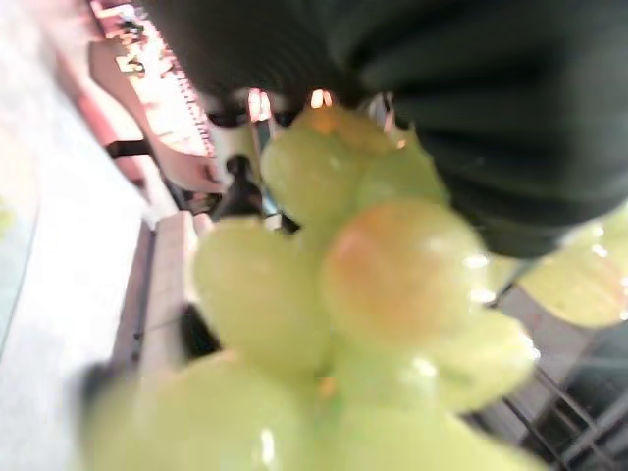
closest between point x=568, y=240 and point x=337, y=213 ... point x=568, y=240
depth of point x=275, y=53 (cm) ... 6.7
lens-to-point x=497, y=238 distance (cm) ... 6.6
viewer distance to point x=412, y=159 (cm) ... 7.5
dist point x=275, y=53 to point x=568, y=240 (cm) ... 7.1
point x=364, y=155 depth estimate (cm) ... 7.7
